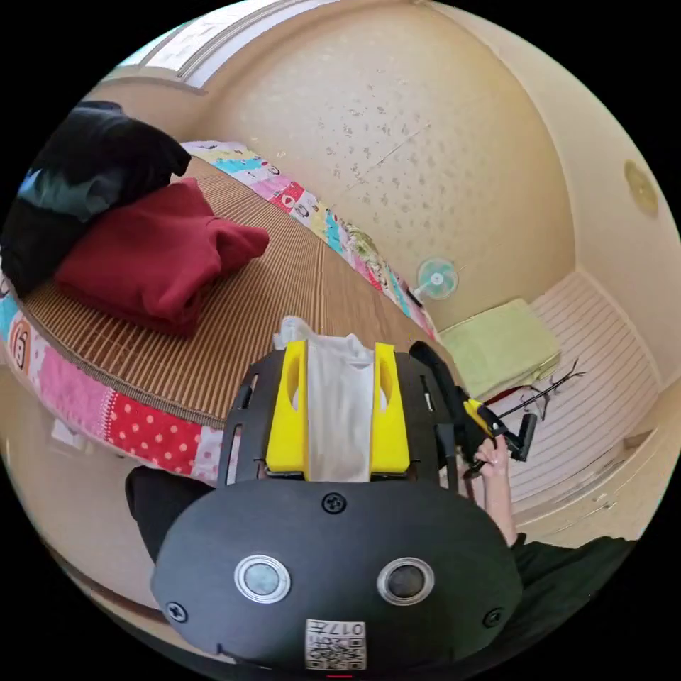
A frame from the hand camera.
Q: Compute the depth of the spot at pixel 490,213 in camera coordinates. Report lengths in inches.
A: It's about 50.1 in away.
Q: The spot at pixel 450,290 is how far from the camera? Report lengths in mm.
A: Maybe 1496 mm.
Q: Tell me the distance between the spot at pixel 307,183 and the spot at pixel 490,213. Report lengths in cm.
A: I get 159.1 cm.
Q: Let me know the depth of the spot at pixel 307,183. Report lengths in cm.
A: Depth: 113.9 cm.
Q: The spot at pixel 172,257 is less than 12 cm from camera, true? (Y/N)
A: N
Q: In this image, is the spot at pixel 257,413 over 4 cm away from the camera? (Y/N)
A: Y
